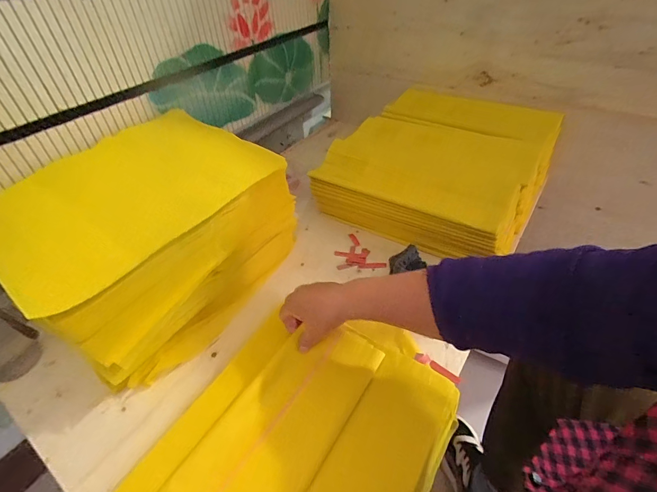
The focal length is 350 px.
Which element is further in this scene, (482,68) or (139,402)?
(482,68)

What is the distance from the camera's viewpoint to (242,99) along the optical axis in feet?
2.659

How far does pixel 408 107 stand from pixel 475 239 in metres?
0.414

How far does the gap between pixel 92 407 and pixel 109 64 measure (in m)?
0.520

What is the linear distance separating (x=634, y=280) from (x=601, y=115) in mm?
654

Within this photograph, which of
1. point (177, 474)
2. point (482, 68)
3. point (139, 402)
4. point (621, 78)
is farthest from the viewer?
point (482, 68)

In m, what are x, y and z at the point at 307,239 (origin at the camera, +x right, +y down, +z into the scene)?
(-0.042, -0.013, 0.695)

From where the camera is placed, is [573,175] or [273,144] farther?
[273,144]

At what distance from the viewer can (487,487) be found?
0.611 metres

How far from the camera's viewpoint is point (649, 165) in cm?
72.4

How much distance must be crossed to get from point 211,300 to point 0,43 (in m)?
0.431

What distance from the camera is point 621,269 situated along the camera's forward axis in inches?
10.27

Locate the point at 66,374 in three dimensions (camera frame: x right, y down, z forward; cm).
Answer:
(-38.3, 18.9, 50.6)

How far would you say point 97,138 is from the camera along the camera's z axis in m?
0.574

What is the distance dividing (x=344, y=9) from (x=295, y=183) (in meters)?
0.578

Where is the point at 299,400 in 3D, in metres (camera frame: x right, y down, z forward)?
(-0.037, 0.197, 0.441)

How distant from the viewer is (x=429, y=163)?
745mm

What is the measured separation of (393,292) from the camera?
380mm

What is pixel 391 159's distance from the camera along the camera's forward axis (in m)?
0.740

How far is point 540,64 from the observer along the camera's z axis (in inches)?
29.30

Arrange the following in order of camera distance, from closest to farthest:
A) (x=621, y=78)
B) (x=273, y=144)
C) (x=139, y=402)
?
1. (x=139, y=402)
2. (x=621, y=78)
3. (x=273, y=144)

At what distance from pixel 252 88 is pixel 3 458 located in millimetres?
957
